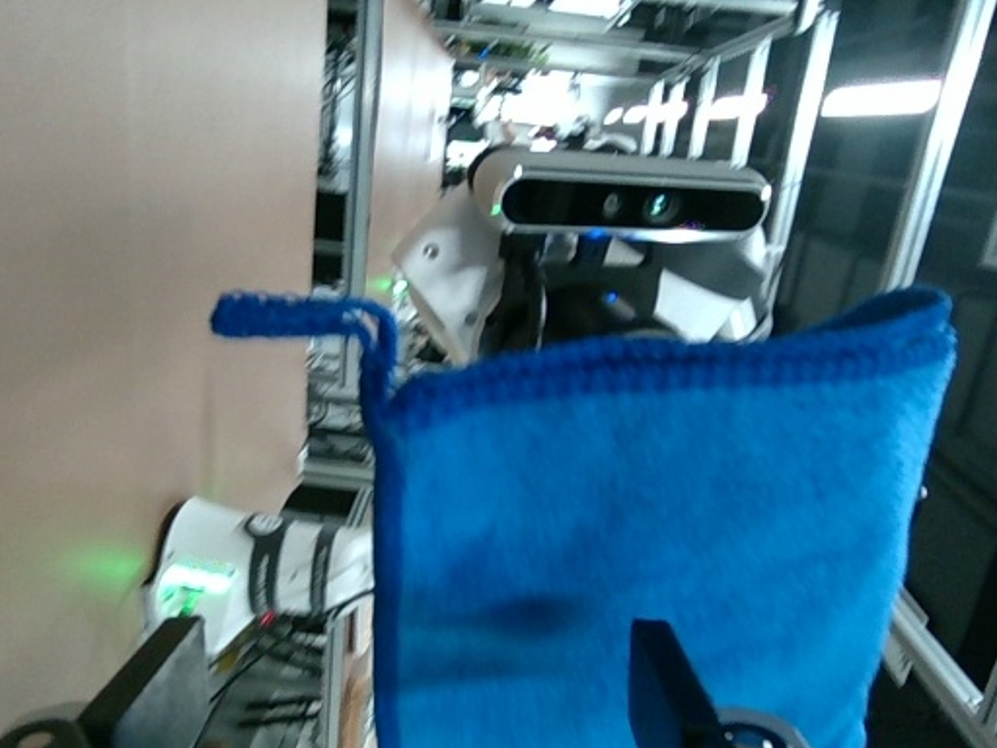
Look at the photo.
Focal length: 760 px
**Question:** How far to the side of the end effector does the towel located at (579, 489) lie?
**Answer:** 0.035m right to line up with the towel located at (579, 489).

